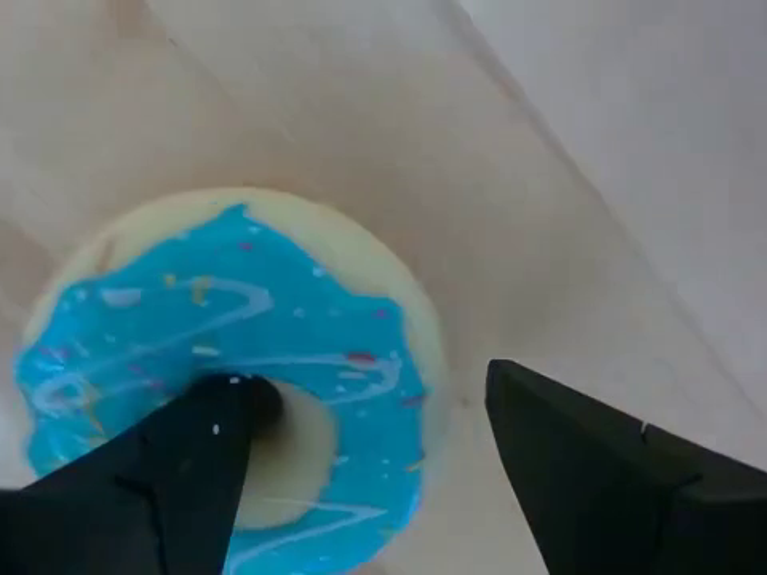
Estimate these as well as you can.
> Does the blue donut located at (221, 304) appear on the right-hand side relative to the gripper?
No.
